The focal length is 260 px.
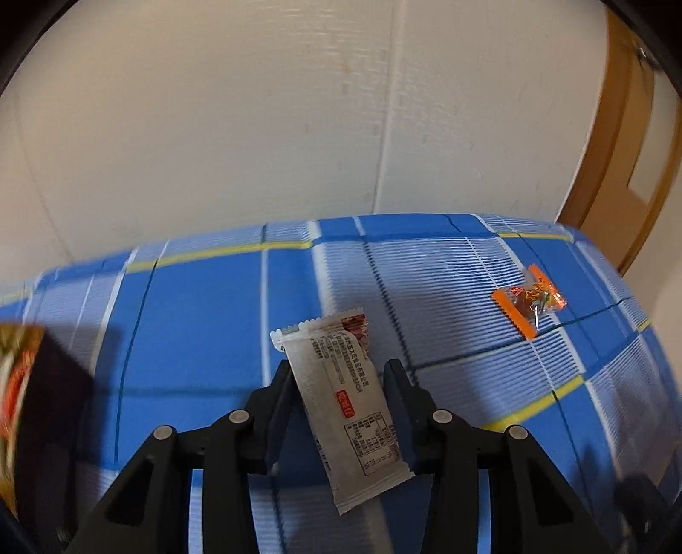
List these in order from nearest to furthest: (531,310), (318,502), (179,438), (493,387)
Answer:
(179,438) < (318,502) < (493,387) < (531,310)

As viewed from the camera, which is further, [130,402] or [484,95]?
[484,95]

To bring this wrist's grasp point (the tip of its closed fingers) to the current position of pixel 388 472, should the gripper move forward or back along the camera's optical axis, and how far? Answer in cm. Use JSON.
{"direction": "back", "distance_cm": 3.6}

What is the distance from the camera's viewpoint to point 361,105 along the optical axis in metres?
0.183

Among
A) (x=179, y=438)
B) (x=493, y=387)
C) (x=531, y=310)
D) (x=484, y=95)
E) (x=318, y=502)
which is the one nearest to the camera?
(x=179, y=438)

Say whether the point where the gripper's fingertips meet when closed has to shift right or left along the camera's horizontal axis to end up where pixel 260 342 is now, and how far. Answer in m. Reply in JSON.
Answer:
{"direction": "left", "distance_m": 0.044}

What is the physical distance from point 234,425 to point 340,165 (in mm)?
230

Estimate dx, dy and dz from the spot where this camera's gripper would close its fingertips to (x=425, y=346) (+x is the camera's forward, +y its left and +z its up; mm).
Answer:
(14, -50, 6)

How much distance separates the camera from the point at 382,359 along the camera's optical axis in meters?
0.138

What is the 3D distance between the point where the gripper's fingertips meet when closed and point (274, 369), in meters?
0.034

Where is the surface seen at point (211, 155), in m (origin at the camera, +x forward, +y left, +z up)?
(0.187, 0.113, 0.125)

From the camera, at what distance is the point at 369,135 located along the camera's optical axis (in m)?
0.207

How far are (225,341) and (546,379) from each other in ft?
0.676

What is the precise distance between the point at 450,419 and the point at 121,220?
1.047 ft

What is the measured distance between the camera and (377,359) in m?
0.138

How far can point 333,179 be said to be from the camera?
236mm

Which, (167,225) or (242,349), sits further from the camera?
(167,225)

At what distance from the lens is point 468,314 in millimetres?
160

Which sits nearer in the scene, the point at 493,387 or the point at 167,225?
the point at 493,387

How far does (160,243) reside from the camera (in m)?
0.198

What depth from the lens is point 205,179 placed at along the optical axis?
0.662 ft

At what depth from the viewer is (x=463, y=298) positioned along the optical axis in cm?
16.9

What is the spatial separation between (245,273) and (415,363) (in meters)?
0.126

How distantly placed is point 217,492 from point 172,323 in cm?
13.1

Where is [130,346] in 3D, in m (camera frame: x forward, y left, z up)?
(0.131, 0.139, -0.032)

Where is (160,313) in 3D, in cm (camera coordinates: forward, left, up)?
(14.9, 12.2, -1.1)

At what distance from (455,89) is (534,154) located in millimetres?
159
